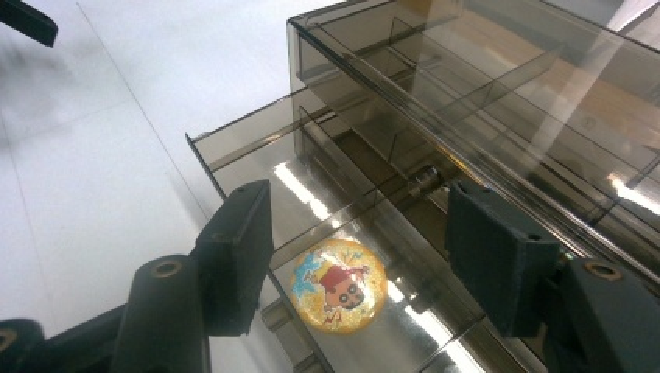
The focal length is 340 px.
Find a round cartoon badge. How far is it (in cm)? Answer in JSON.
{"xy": [338, 278], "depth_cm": 15.0}
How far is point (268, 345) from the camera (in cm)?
17.2
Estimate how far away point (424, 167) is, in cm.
13.0
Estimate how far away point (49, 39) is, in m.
0.281
